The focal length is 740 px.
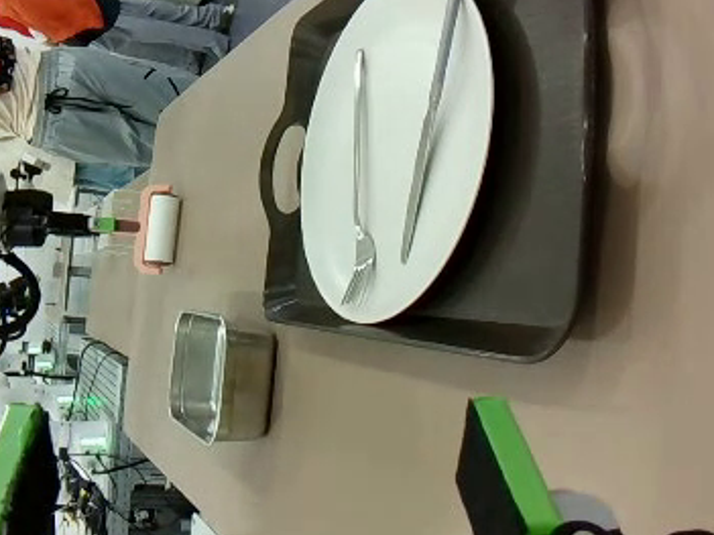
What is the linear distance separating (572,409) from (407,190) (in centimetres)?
20.3

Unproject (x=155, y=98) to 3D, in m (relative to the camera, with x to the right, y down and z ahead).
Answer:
(-0.566, -0.478, 1.997)

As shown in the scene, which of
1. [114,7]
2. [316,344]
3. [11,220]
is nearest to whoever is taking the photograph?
[316,344]

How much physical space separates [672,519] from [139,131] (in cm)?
190.2

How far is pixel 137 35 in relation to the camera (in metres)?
4.128

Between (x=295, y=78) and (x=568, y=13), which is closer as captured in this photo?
(x=568, y=13)

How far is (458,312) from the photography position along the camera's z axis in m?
0.460

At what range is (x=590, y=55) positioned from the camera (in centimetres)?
35.0

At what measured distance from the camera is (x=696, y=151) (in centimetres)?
31.1

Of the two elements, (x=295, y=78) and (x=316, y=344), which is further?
(x=295, y=78)

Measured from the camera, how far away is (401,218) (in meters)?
0.509

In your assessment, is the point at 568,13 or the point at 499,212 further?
the point at 499,212

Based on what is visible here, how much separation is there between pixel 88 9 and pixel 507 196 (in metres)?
4.068

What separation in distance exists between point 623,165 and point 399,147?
204 mm

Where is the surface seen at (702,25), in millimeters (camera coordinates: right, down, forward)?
(165, -110, 309)

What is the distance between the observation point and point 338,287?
562 millimetres

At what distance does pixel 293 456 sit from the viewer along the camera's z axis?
644mm

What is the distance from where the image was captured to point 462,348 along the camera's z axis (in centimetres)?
41.7

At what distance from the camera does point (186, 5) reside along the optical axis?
444.7 cm

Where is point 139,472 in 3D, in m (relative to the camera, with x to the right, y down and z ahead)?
(-0.663, 0.647, 2.169)

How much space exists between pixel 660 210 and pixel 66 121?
5.961 feet

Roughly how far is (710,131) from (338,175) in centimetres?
33.5

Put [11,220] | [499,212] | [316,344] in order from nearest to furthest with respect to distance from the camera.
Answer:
[499,212] < [316,344] < [11,220]
